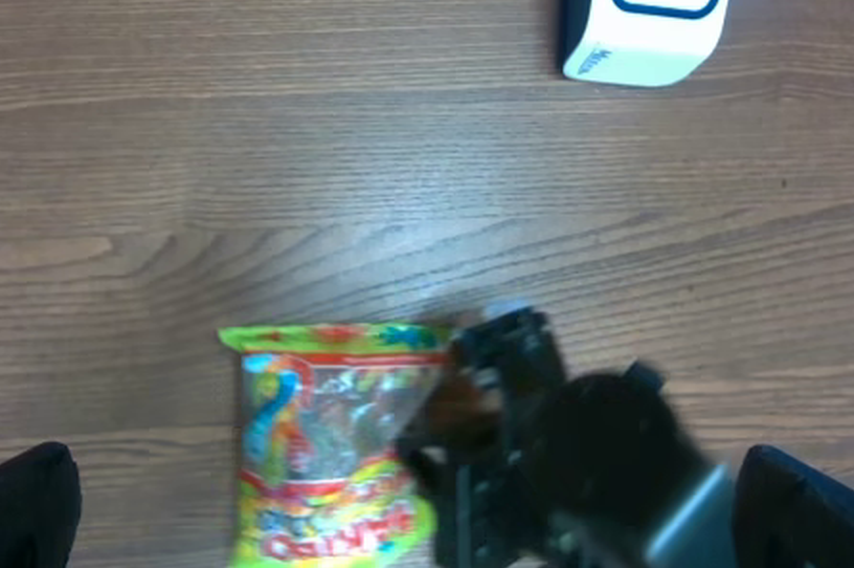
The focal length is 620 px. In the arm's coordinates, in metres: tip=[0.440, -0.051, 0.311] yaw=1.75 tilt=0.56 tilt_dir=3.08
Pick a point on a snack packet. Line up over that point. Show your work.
Snack packet: at (341, 379)
Where the gripper would land: (325, 352)
Error right in the image ≈ 0.009 m
Error up in the image ≈ -0.016 m
Image right, in the arm's axes = (cos(yaw), sin(yaw)) = (cos(1.75), sin(1.75)) = (-0.178, 0.984)
Image up, in the arm's axes = (-sin(yaw), cos(yaw)) = (-0.984, -0.178)
Move = error right × image right + error up × image up = 0.009 × (-0.178, 0.984) + (-0.016) × (-0.984, -0.178) = (0.014, 0.012) m
Target = tip + move = (0.440, -0.051) + (0.014, 0.012) = (0.454, -0.039) m
Length of the move = √(0.014² + 0.012²) = 0.018 m
Lined up before moving (within 0.02 m)? 0.018 < 0.02, so yes
